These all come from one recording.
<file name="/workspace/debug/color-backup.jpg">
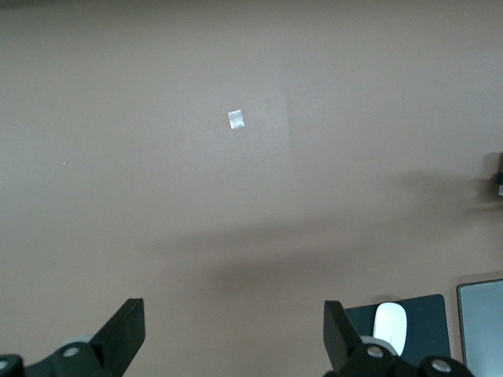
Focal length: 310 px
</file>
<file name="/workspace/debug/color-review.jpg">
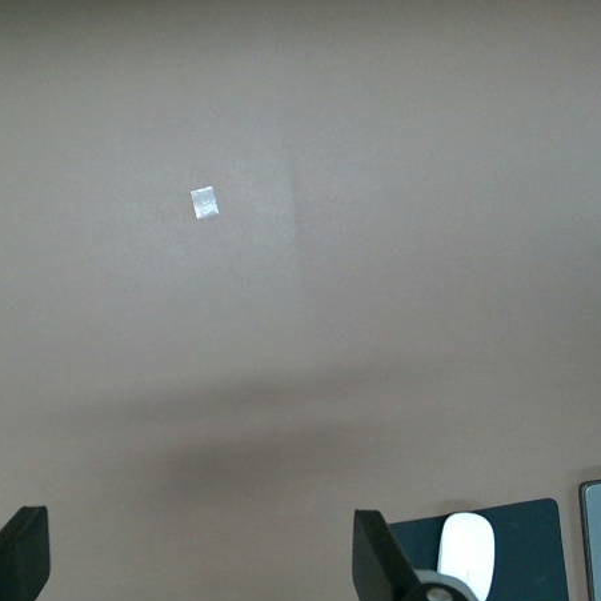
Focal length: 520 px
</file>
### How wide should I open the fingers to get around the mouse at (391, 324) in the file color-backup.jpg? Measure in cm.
5.9cm

